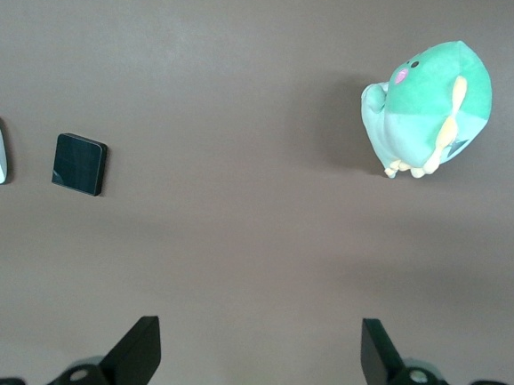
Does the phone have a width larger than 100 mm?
no
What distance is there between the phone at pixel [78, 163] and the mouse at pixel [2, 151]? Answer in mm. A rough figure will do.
133 mm
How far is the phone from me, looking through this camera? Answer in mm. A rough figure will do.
528 mm
